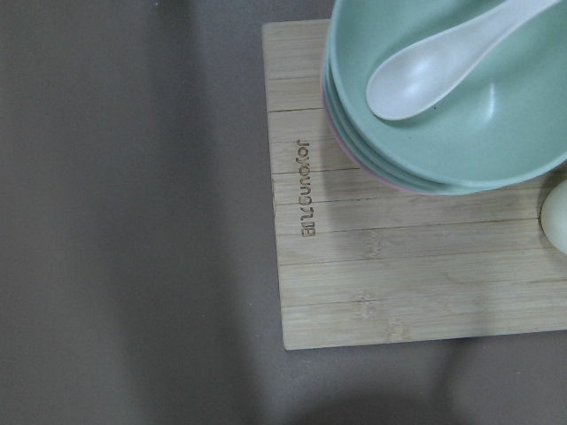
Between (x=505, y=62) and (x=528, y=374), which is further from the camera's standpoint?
(x=528, y=374)

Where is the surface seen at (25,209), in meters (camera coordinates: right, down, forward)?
(-0.195, -0.001, 0.307)

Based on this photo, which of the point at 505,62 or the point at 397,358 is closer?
the point at 505,62

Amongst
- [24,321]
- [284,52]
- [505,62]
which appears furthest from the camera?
[24,321]

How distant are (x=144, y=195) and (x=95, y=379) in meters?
0.147

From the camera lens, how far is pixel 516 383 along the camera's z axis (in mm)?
313

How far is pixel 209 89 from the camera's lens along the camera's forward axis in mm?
302

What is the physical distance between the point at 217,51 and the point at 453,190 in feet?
0.647

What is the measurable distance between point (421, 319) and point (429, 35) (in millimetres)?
193

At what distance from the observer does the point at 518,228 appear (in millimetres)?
298

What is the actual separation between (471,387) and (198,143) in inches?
10.94

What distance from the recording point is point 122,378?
0.314 meters

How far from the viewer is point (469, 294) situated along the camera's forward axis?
0.301 m

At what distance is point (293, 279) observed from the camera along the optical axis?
0.300 m

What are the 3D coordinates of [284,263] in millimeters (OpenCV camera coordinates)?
(0, 38, 299)

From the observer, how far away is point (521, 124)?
220 millimetres

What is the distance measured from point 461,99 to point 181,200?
200 millimetres

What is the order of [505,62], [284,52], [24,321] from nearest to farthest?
[505,62] < [284,52] < [24,321]

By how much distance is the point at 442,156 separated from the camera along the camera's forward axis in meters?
0.229

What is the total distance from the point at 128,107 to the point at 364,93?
0.175m

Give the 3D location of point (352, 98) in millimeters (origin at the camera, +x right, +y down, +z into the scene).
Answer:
(36, -60, 218)

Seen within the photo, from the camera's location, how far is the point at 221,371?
12.32 inches
